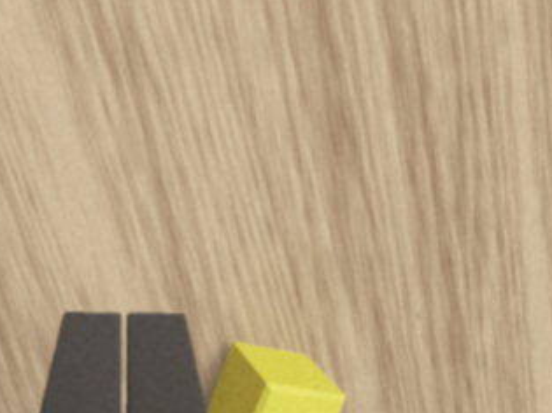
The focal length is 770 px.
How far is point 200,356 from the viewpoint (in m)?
0.20

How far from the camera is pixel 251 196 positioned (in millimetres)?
195

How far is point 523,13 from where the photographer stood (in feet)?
0.69

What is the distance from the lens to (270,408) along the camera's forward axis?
0.19m

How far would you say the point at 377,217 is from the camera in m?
0.21

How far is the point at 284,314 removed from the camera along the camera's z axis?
8.27 inches

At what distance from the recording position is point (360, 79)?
19.7 centimetres

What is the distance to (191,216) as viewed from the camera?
189 millimetres
